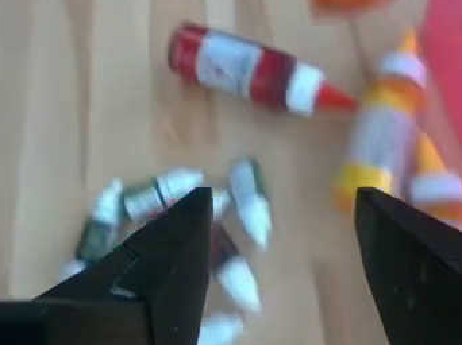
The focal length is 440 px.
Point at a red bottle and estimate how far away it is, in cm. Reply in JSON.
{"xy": [237, 66], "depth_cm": 26.3}
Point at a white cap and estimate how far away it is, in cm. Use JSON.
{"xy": [237, 280], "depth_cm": 23.0}
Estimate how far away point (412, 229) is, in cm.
8.0
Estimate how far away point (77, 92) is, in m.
0.305
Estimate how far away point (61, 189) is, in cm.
27.7
